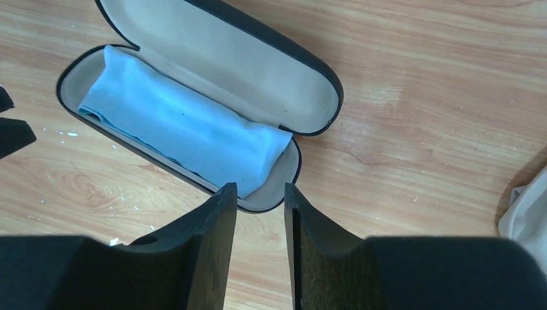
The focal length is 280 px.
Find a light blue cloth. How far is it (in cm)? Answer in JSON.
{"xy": [226, 148], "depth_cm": 18.1}
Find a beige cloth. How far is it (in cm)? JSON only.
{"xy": [523, 223], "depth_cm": 17.4}
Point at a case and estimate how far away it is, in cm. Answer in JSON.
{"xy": [202, 42], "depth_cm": 17.3}
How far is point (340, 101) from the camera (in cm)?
14.2
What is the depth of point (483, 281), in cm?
3.0
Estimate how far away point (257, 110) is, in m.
0.18
